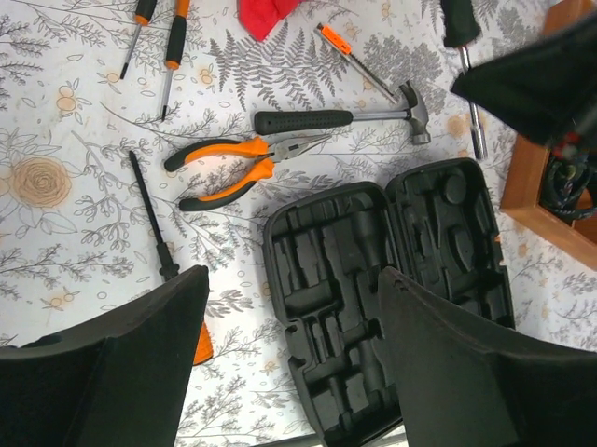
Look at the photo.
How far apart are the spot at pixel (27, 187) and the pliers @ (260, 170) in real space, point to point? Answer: About 18.2 centimetres
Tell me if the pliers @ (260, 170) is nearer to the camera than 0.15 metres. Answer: No
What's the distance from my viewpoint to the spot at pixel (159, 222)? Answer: About 31.0 centimetres
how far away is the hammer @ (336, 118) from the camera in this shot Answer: About 37.2 centimetres
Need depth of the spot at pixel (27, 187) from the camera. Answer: About 27.1 centimetres
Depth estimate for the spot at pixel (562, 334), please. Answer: About 55.5 centimetres
